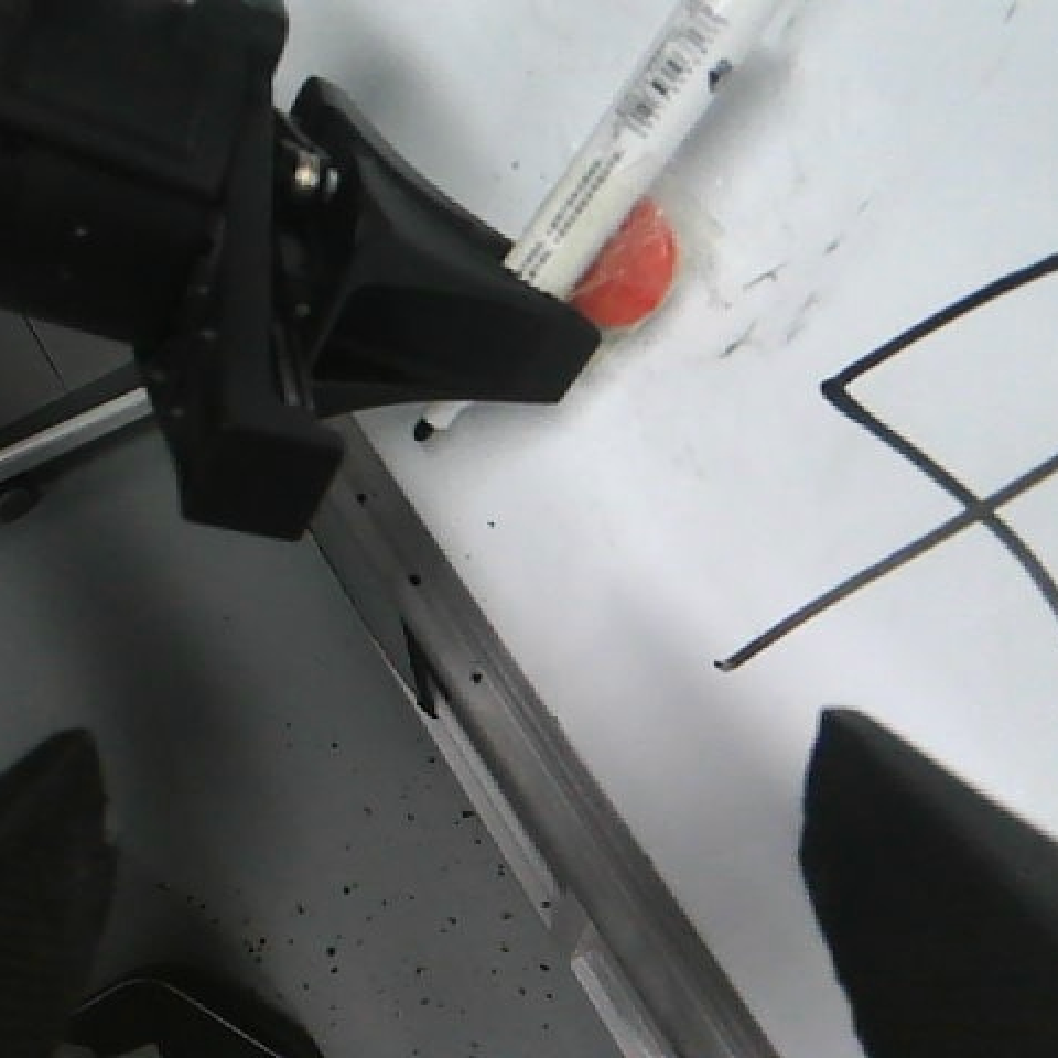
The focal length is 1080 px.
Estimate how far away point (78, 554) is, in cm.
129.5
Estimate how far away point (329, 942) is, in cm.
109.0
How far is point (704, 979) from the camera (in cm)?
23.5
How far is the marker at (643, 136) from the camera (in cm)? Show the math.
Physical size ≈ 1.6 cm
Opposite edges: (609, 113), (673, 156)
Apparent size = √((673 - 609)² + (156 - 113)²) = 77 px
Depth = focal length × physical size / apparent size = 1080 × 1.6 / 77 = 22.4 cm
